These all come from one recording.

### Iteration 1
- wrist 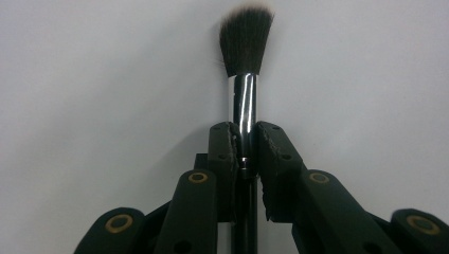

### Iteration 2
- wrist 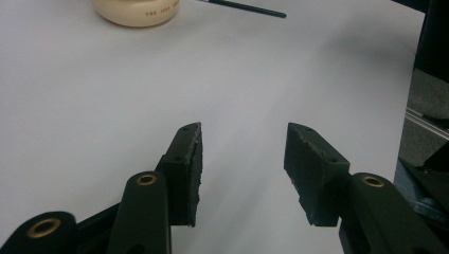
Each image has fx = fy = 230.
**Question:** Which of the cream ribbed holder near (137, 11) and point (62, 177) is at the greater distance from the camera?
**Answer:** The cream ribbed holder near (137, 11)

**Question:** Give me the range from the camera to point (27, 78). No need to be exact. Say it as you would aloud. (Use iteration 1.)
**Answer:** One hundred twenty-three millimetres

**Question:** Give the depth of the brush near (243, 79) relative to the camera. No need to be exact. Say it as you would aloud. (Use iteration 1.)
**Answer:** Ninety-one millimetres

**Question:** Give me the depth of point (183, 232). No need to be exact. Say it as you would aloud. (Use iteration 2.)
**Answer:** One hundred fifty-six millimetres

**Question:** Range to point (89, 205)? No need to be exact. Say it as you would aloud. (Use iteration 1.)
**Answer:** One hundred sixteen millimetres

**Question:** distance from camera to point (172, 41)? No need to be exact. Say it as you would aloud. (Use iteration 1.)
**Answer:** One hundred twenty millimetres

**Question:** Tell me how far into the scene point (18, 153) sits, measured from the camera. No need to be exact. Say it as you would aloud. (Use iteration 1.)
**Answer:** One hundred twenty millimetres

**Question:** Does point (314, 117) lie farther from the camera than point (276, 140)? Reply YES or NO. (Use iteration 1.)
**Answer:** YES

